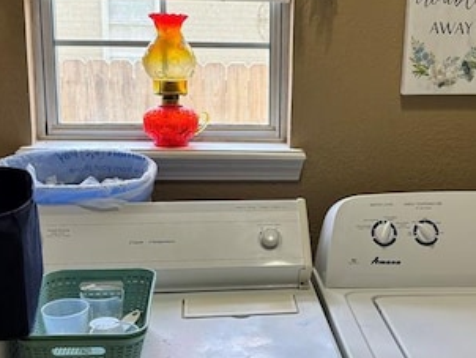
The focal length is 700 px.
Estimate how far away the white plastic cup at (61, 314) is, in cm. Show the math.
Edges: (40, 316), (89, 316)
Real span ≈ 8.6 cm
Span in pixels = 89 - 40 = 49 px
Depth = focal length * real span / span in pixels = 700 * 8.6 / 49 = 122.9 cm
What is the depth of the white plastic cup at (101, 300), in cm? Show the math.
Edges: (79, 296), (124, 296)
Real span ≈ 8.4 cm
Span in pixels = 124 - 79 = 45 px
Depth = focal length * real span / span in pixels = 700 * 8.4 / 45 = 130.7 cm
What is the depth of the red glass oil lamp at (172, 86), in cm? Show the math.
Edges: (173, 13), (174, 148)
Real span ≈ 32.5 cm
Span in pixels = sqrt((174 - 173)^2 + (148 - 13)^2) = 135 px
Depth = focal length * real span / span in pixels = 700 * 32.5 / 135 = 168.5 cm
